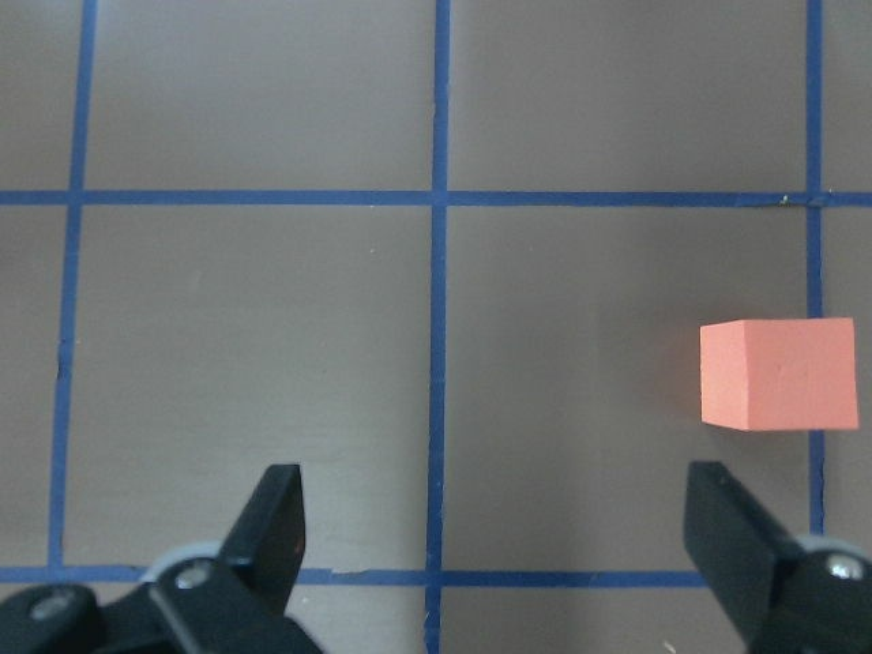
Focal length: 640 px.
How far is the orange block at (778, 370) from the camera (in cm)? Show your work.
Physical span ≈ 5.9 cm
Opposite edges: (777, 321), (780, 430)
Span in pixels = √((780 − 777)² + (430 − 321)²) = 109 px
Depth = focal length × physical span / span in pixels = 640 × 5.9 / 109 = 34.6 cm
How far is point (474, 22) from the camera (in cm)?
41.8
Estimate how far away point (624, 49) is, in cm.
41.5
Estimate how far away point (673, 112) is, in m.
0.41
